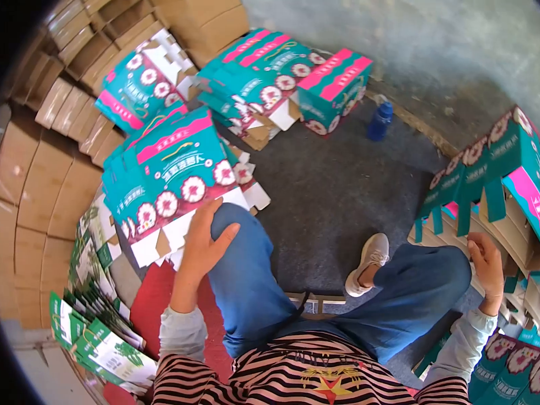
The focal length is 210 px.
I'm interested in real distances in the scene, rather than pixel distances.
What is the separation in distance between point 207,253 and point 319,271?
0.515 meters

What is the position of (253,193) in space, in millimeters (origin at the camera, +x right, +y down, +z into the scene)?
(-62, -31, 762)

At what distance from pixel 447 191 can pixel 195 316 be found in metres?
0.768

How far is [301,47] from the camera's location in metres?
0.826

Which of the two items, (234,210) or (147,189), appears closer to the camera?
(234,210)

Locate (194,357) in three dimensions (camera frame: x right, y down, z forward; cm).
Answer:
(-14.6, 26.9, 27.6)

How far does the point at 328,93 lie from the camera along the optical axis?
60.2cm

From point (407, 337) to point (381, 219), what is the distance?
1.659ft

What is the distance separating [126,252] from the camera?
2.872 feet

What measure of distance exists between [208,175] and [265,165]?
0.264 m

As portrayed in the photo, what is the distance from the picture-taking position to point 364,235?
71.6cm

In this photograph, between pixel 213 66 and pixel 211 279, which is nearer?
pixel 211 279

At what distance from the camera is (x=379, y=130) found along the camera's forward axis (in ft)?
2.381

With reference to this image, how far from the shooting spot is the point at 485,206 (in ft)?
0.898

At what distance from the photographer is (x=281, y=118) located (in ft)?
2.642

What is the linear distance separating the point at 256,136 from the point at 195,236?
0.614 meters

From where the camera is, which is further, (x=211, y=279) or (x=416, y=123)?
(x=416, y=123)

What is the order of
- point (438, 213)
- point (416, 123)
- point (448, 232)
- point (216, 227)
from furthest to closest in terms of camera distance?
1. point (416, 123)
2. point (438, 213)
3. point (448, 232)
4. point (216, 227)

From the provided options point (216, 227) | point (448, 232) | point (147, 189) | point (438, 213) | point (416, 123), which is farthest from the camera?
point (416, 123)

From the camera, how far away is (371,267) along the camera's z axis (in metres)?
0.595

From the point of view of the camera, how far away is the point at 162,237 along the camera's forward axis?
0.669 meters

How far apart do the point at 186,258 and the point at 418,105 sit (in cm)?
103.3

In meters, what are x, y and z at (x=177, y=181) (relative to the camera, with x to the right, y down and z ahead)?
(-0.337, -0.077, 0.696)
